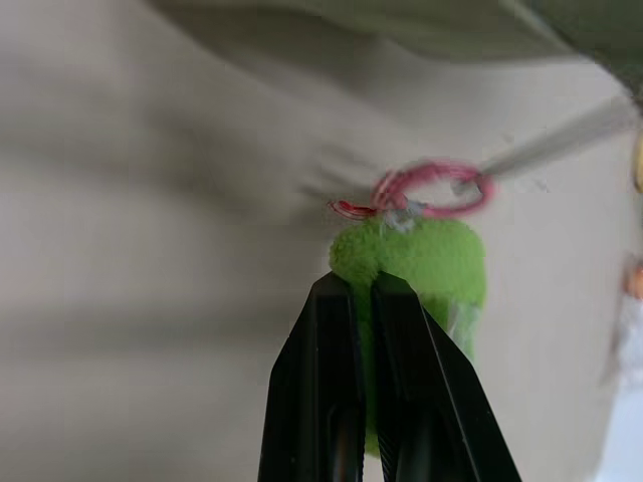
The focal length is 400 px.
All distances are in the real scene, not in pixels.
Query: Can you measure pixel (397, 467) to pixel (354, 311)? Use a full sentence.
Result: Measured in 3D, the distance from pixel (397, 467) to pixel (354, 311) is 2.7cm.
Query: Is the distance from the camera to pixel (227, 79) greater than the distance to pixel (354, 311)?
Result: Yes
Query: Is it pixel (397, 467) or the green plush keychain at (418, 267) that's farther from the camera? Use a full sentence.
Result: Of pixel (397, 467) and the green plush keychain at (418, 267), the more distant from the viewpoint is the green plush keychain at (418, 267).
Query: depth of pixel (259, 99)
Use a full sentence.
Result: From the viewpoint of this photo, pixel (259, 99) is 10.4cm away.
